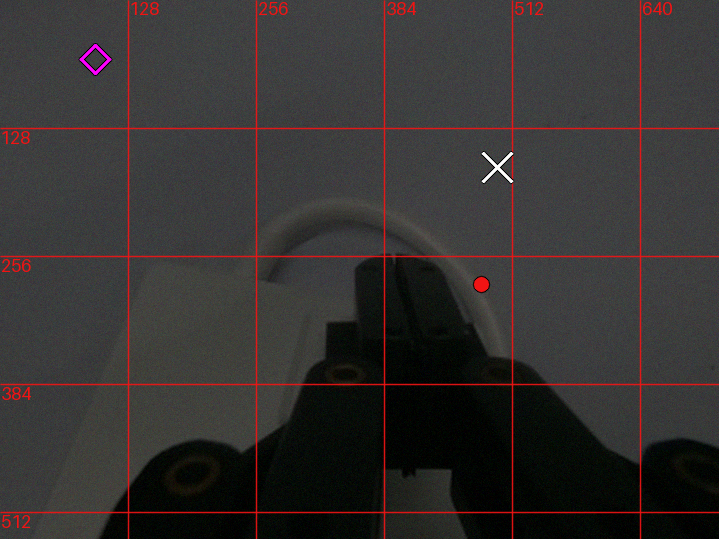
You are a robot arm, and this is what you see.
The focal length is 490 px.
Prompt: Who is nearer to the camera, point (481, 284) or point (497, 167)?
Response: point (481, 284)

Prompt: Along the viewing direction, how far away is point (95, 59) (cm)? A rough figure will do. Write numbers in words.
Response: eighteen centimetres

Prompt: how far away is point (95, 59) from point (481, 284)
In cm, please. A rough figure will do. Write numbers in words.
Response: seventeen centimetres

